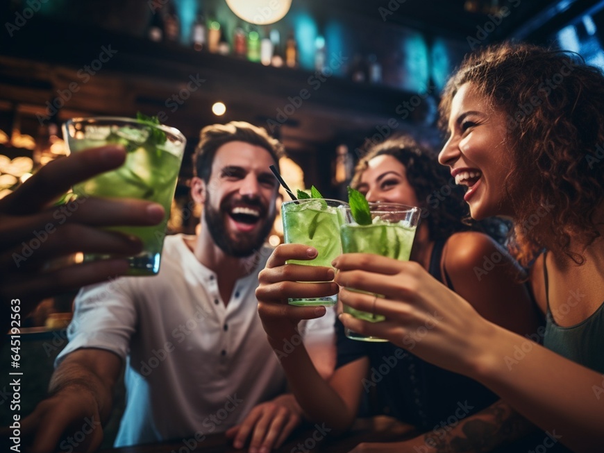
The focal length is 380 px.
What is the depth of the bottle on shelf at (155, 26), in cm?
386.9
